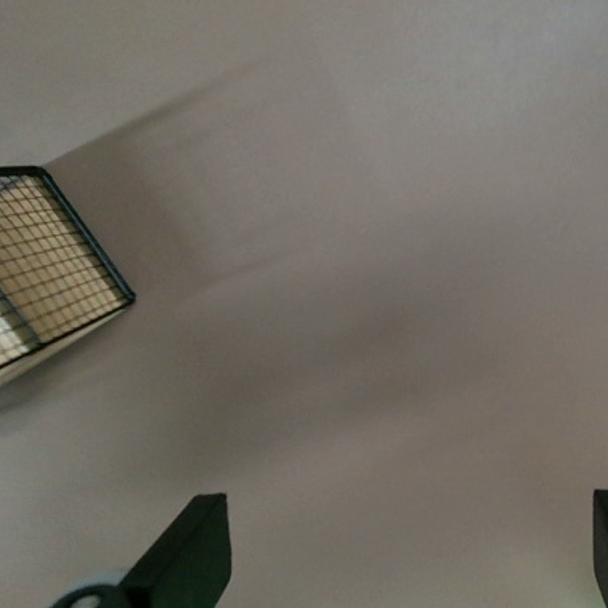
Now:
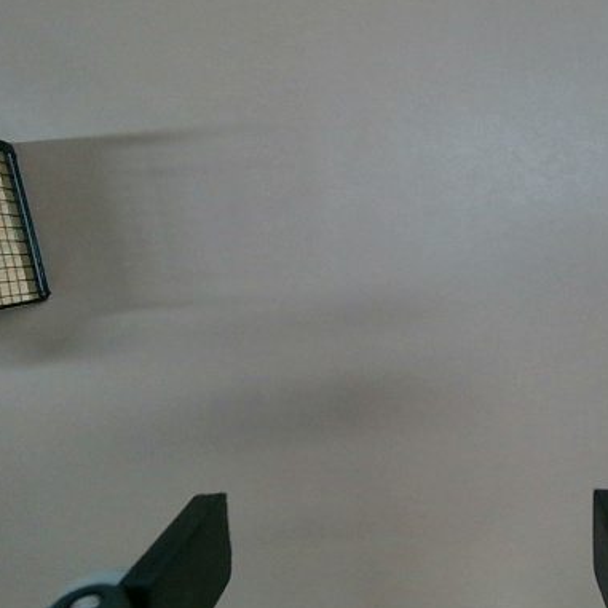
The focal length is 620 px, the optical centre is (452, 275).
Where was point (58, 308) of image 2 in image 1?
[147, 305]
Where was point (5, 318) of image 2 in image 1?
[108, 328]
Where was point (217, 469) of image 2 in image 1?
[346, 404]
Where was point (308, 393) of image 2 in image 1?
[405, 307]
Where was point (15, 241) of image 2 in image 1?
[84, 256]
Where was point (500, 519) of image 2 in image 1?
out of view
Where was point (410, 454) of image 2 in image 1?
[522, 332]
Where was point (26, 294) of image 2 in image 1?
[114, 301]
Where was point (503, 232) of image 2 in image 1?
[543, 80]
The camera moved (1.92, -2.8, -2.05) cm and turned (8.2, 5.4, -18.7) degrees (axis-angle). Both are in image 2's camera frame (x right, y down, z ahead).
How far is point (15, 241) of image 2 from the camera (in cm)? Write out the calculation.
Same point in image 1: (84, 256)
Lens distortion: too large to triangulate
Depth ≈ 58.8 cm
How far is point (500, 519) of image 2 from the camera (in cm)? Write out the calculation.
Same point in image 1: out of view, so can't triangulate
Depth ≈ 64.7 cm
